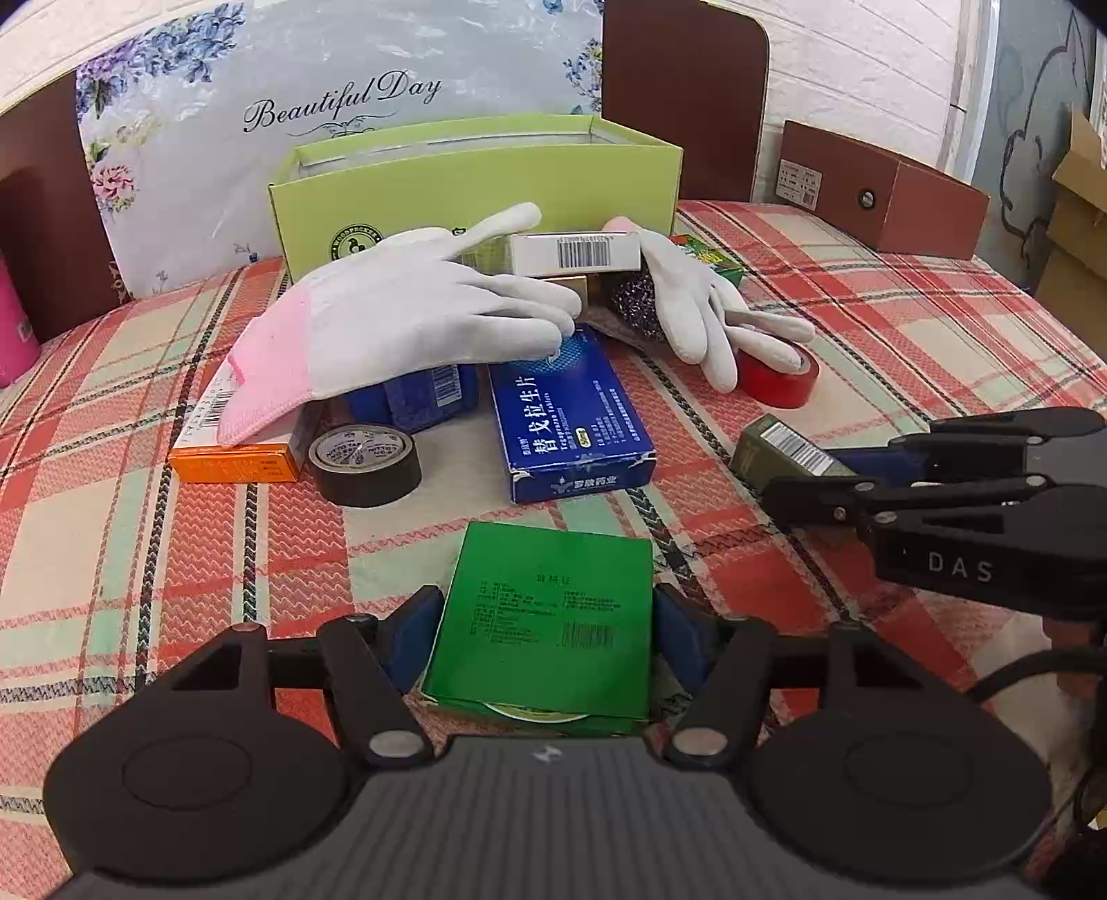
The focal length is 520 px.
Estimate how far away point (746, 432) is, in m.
0.20
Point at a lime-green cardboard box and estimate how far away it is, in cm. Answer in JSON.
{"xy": [340, 195], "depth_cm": 26.2}
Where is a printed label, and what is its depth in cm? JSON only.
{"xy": [797, 183], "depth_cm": 50.7}
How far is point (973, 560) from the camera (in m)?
0.10
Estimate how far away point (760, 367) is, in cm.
24.4
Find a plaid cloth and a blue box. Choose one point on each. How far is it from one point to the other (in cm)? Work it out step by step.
Plaid cloth: at (124, 567), depth: about 16.6 cm
Blue box: at (574, 435), depth: about 20.0 cm
Gap in the image plane: about 20.3 cm
Depth gap = 20.0 - 16.6 = 3.4 cm
Straight-line distance = sqrt(gap in the image plane^2 + depth gap^2) = sqrt(20.3^2 + 3.4^2) = 20.6 cm
